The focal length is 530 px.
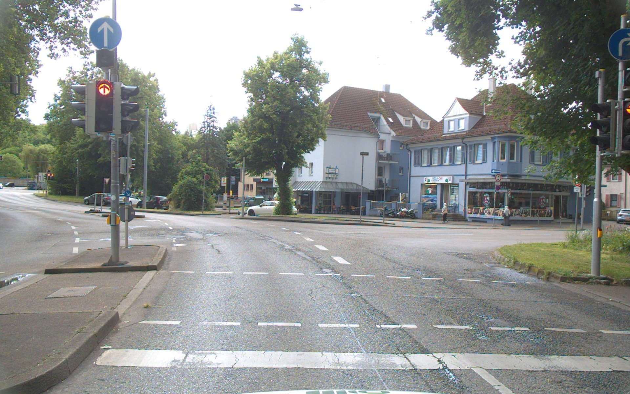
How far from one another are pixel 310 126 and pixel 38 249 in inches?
1007

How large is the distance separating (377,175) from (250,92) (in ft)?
86.8

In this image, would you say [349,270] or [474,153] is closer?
[349,270]

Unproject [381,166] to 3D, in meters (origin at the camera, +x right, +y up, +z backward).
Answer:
(6.98, 2.97, -60.64)

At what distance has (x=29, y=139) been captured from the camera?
52.6 metres

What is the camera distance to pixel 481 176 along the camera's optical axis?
4612cm

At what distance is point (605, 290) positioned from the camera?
31.2 feet

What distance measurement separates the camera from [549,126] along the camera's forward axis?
1429cm

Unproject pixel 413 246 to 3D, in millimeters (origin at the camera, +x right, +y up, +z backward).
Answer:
(3164, -1685, -17976)

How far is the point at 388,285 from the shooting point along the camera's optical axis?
932 cm

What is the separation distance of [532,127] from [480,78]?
430 centimetres

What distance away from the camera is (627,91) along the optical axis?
14464 mm

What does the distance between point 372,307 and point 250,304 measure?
1708 mm

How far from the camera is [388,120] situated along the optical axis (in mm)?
61975

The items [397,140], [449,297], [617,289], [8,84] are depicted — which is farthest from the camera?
[397,140]

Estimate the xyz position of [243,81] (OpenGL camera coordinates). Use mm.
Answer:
(-5120, 7181, -35513)

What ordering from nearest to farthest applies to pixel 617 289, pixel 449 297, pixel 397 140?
pixel 449 297
pixel 617 289
pixel 397 140

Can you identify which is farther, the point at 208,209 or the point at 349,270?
the point at 208,209

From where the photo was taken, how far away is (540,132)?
14612mm

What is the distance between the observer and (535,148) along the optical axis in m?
15.2

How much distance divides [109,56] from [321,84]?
26416mm

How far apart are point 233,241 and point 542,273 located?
958cm

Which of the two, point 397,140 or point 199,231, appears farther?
point 397,140
